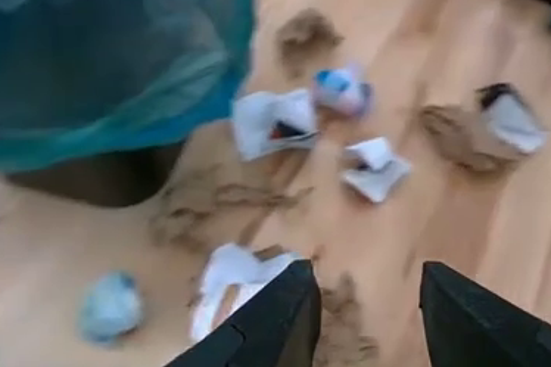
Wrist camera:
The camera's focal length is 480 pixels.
- L/R of the brown scrap at pixel (308,36) w.r.t. gripper: Left
- the brown scrap at pixel (308,36) ahead of fingertips along the tool axis: 0.434 m
